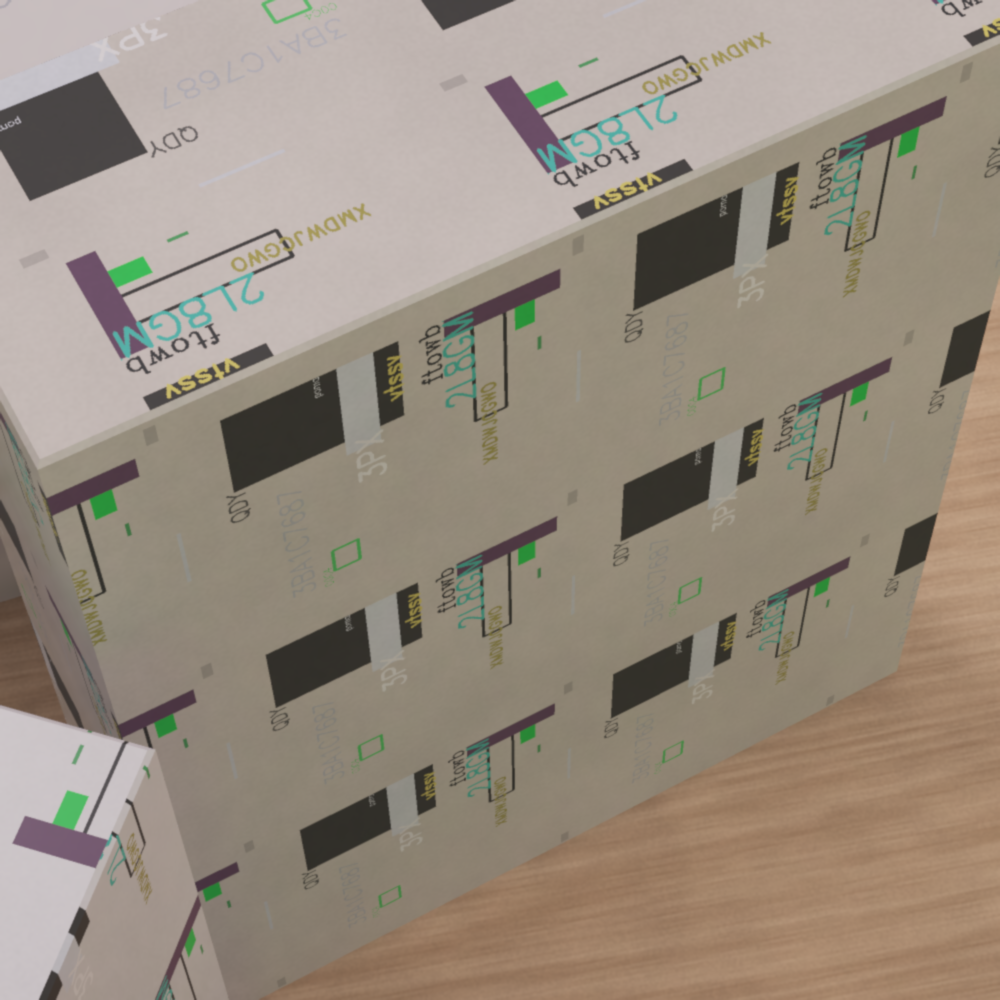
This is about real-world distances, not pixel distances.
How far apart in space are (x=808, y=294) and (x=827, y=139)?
0.119ft

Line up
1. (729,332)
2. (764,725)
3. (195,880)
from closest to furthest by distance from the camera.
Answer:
(729,332), (195,880), (764,725)

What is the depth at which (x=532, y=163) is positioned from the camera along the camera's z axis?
333mm

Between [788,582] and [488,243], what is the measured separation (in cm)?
14.6

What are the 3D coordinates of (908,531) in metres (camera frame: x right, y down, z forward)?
(0.077, 0.006, 0.461)

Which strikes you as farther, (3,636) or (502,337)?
(3,636)

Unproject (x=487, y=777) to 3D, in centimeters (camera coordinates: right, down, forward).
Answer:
(-0.2, 5.1, 45.1)

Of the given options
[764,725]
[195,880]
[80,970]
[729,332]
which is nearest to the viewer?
[80,970]

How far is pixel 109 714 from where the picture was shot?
375mm

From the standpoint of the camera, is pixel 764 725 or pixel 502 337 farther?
pixel 764 725

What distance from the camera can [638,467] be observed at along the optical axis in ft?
1.272

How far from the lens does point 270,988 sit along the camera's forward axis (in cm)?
47.6

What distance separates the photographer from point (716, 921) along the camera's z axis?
1.592ft

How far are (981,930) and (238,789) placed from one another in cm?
16.5

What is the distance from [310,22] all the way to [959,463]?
0.794 ft

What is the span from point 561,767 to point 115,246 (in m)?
0.174

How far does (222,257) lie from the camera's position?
32.5 cm

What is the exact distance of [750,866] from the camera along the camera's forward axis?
49.2 centimetres

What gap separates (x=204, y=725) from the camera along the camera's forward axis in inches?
15.01

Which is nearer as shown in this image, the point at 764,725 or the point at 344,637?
the point at 344,637

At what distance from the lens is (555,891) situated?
489mm

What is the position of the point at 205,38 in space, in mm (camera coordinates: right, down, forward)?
(-42, -66, 347)

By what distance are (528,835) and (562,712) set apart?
46 millimetres
